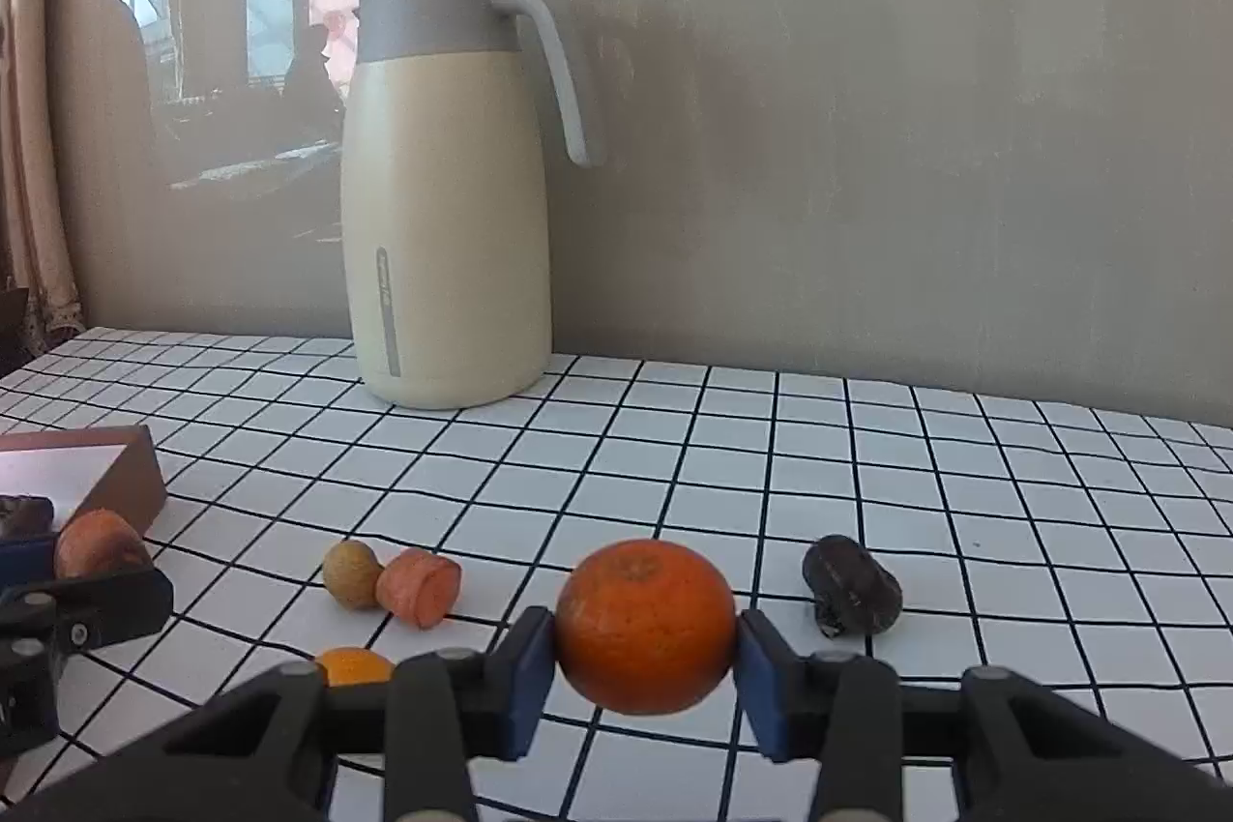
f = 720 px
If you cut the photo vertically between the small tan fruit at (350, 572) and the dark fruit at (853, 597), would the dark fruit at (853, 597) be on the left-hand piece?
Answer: No.
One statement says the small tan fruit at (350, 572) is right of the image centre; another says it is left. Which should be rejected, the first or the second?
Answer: The first.
